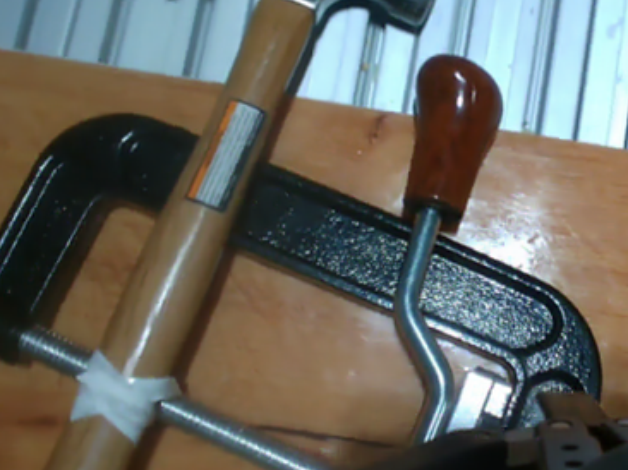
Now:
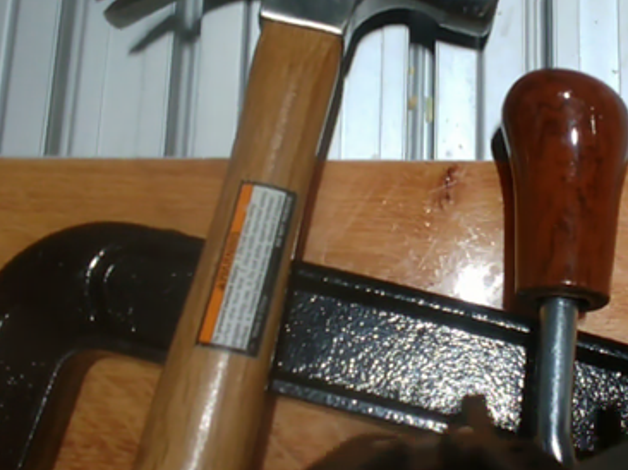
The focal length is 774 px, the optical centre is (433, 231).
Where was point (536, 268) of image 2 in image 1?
[416, 184]
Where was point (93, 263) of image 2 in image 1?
[123, 140]
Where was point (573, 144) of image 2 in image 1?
[457, 108]
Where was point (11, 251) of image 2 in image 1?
[66, 125]
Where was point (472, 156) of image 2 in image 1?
[399, 110]
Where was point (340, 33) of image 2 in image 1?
[313, 8]
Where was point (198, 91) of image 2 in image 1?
[212, 34]
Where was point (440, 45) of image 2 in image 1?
[389, 27]
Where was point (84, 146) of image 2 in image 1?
[127, 60]
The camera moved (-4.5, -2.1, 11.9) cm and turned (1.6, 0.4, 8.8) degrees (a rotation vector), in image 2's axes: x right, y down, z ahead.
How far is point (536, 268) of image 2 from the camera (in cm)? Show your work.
Match in image 1: (416, 184)
Lens distortion: small
Corrected for the turn = (416, 184) rotated by (-1.6, -0.4, -8.8) degrees = (405, 209)
Shift in x = 405 - 536 = -131 px
Pixels from centre = 405 - 433 = -28 px
Depth = (focal length × move right - pixels from centre × move ahead) / shift = (774 × (-4.5) - (-28) × 11.9) / (-131) = (-3483 - (-333.2)) / (-131) = -3149.8 / (-131) = 24.0 cm
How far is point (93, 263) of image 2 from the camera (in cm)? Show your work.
Match in image 1: (123, 140)
Lens distortion: small
Corrected for the turn = (123, 140) rotated by (-1.6, -0.4, -8.8) degrees = (109, 210)
Shift in y = 210 - 263 = -53 px
Pixels from centre = 210 - 231 = -21 px
Depth = (focal length × move down - pixels from centre × move ahead) / shift = (774 × (-2.1) - (-21) × 11.9) / (-53) = (-1625.4 - (-249.9)) / (-53) = -1375.5 / (-53) = 26.0 cm
